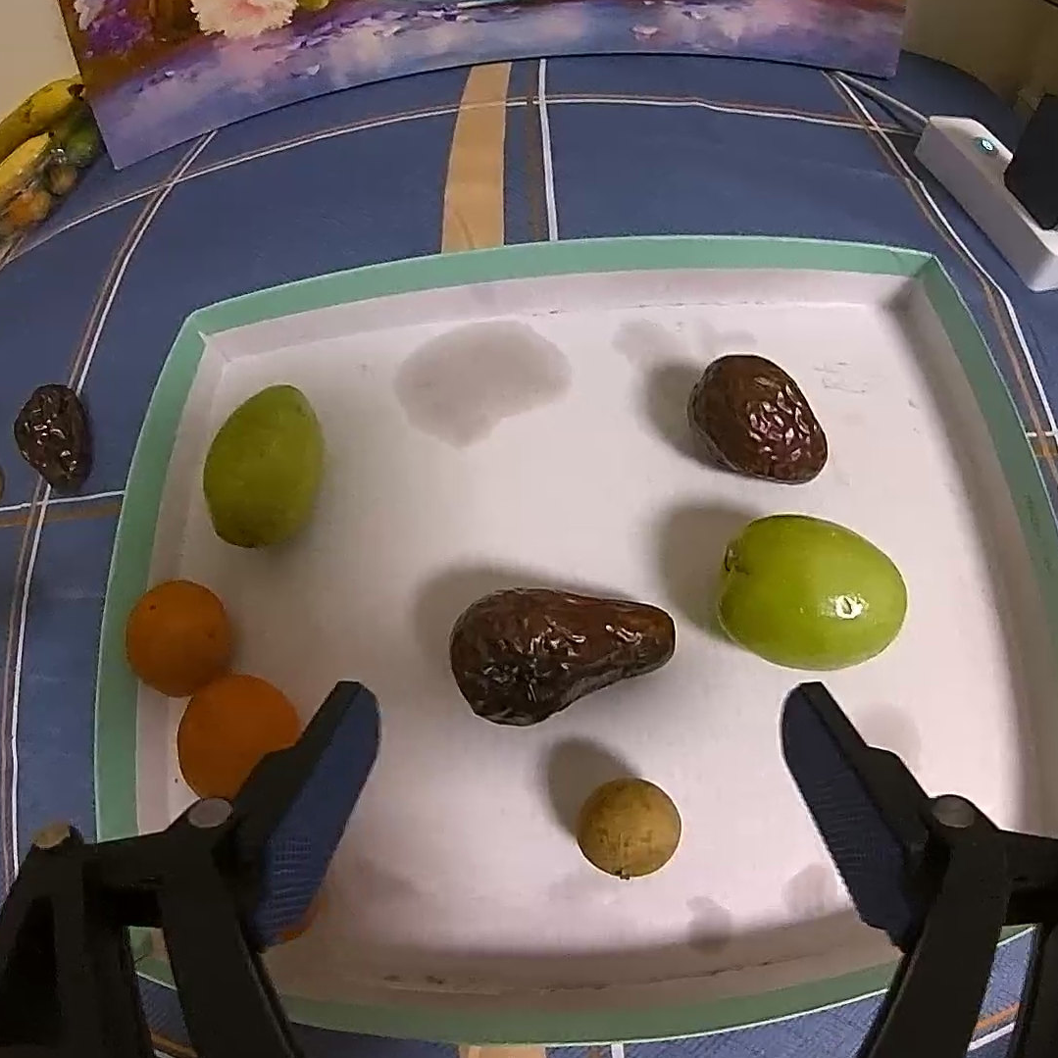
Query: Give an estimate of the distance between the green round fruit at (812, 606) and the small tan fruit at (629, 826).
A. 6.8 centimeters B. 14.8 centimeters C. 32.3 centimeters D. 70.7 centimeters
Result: A.
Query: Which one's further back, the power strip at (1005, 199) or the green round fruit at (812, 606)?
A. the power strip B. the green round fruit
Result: A.
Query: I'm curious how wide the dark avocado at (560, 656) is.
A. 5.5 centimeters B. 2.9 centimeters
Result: B.
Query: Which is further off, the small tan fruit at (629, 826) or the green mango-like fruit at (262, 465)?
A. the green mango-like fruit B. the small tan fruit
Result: A.
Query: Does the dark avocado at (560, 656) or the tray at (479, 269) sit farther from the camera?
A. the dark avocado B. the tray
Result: B.
